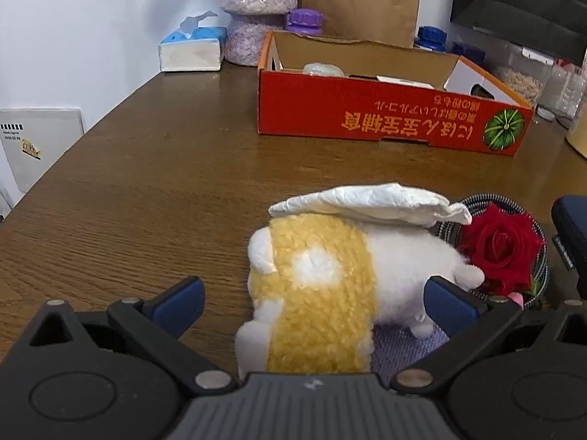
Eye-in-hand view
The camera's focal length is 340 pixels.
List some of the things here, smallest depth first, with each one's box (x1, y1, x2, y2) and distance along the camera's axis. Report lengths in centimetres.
yellow white plush toy: [235, 183, 484, 378], 14.1 cm
red fabric rose: [458, 203, 544, 296], 17.8 cm
red cardboard box: [258, 31, 533, 156], 33.2 cm
tissue pack: [159, 12, 226, 72], 48.3 cm
purple lid jar: [286, 8, 323, 35], 48.9 cm
clear plastic food container: [490, 43, 554, 106], 51.2 cm
blue lid jar: [414, 26, 447, 52], 54.3 cm

